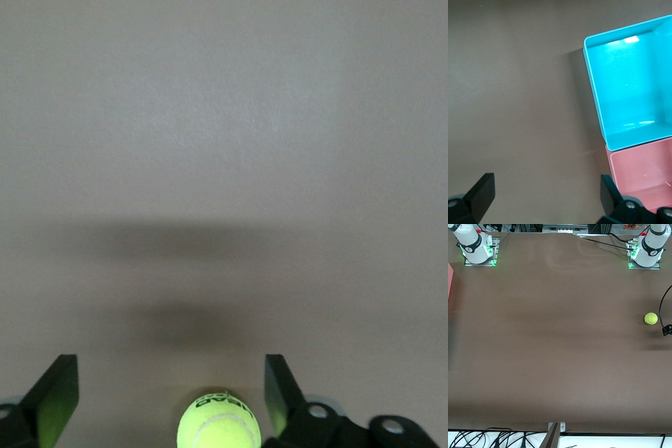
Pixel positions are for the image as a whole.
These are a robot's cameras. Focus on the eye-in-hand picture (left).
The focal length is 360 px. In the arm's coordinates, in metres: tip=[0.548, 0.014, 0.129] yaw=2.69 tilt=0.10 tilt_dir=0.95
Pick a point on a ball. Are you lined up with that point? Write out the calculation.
Ball: at (218, 420)
Spot straight below the gripper: (183, 276)
Error right in the picture ≈ 0.026 m
Error up in the picture ≈ -0.103 m
Picture right, in the arm's axes = (cos(yaw), sin(yaw)) = (cos(2.69), sin(2.69)) = (-0.900, 0.436)
Picture up, in the arm's axes = (-sin(yaw), cos(yaw)) = (-0.436, -0.900)
Move = error right * picture right + error up * picture up = 0.026 * (-0.900, 0.436) + (-0.103) * (-0.436, -0.900) = (0.022, 0.104) m
New position = tip + move = (0.548, 0.014) + (0.022, 0.104) = (0.570, 0.118) m
Length of the move = sqrt(0.022^2 + 0.104^2) = 0.106 m
Lined up (within 0.02 m)? 0.106 >= 0.02, so no
